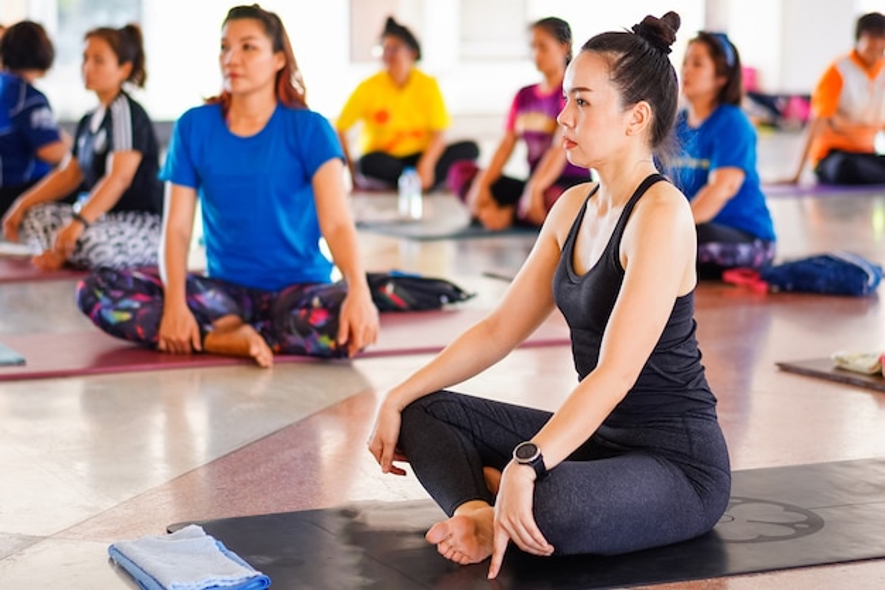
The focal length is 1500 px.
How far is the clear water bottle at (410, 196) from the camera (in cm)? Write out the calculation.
Opposite edges: (410, 167), (410, 219)
Physical size ~ 25.5 cm
Apparent size = 219 - 167 = 52 px
Depth = focal length * physical size / apparent size = 1500 * 25.5 / 52 = 735.6 cm
